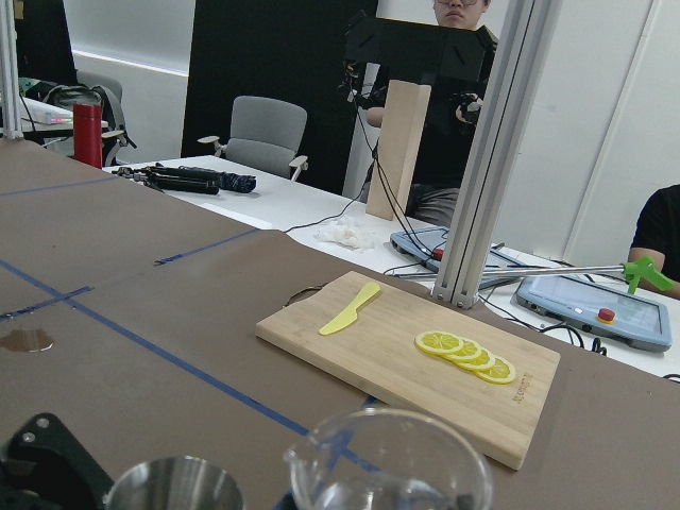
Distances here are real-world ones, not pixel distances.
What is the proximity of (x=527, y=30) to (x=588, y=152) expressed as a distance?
196.4cm

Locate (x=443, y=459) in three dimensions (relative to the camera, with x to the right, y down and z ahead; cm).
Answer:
(6.0, 12.1, 28.9)

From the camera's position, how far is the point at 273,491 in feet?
1.33

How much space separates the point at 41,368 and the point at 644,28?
251.6 centimetres

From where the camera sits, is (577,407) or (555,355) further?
(555,355)

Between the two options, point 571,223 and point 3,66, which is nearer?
point 3,66

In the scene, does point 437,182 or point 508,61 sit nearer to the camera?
point 508,61

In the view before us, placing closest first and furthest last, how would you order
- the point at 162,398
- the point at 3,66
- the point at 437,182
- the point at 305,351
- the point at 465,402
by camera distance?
the point at 162,398 < the point at 465,402 < the point at 305,351 < the point at 3,66 < the point at 437,182

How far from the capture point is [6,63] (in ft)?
3.80

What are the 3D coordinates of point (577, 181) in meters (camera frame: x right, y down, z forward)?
(1.145, -0.350, 2.382)

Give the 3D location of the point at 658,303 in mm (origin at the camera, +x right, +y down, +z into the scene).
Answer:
(716, 113, 1107)

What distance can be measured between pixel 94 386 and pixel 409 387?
1.061 ft

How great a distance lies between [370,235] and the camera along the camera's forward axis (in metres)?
1.30

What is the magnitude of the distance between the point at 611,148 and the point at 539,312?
1.63 m

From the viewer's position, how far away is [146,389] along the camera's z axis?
1.618 ft

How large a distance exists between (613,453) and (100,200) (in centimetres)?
93.7

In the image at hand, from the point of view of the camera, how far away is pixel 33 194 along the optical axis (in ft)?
3.06

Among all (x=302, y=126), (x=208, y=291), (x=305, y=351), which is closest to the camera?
(x=305, y=351)

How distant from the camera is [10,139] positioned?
4.154 feet

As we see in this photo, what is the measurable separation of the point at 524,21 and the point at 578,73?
76.32 inches

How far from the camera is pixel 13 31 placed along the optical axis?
113.9cm

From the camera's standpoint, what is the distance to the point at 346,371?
21.58 inches

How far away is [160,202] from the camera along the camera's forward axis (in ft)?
3.30
